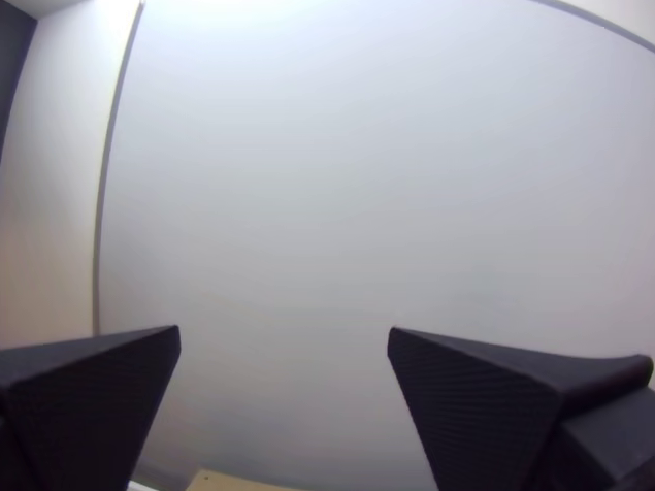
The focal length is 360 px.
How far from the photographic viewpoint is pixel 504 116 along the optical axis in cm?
68.9

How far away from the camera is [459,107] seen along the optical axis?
27.49 inches

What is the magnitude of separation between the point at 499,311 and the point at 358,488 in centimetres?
52.8

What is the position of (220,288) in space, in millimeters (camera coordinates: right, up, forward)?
(-232, -94, 747)

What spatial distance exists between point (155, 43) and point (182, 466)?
114.1cm

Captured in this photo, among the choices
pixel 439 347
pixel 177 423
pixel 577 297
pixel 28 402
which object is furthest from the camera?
pixel 177 423

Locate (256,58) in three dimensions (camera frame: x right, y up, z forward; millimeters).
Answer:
(-155, 438, 737)

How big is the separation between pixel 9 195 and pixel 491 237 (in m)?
1.394

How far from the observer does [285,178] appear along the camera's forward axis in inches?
28.87

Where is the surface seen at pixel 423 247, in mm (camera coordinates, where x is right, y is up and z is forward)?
(196, -3, 708)

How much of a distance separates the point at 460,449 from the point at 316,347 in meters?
0.681

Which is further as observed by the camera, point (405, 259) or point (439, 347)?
point (405, 259)

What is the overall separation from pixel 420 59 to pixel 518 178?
0.338 m

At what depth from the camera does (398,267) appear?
71.3 cm

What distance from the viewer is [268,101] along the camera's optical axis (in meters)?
0.735

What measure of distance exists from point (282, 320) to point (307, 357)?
9.7 centimetres

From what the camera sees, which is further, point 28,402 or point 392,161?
point 392,161

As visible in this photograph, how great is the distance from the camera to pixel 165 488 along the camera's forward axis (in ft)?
2.462

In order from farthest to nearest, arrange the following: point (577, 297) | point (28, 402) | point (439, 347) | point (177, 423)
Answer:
point (177, 423) > point (577, 297) > point (439, 347) > point (28, 402)

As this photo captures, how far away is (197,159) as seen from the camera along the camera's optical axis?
2.461 feet

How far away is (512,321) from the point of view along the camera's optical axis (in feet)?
2.268

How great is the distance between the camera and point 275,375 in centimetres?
73.5
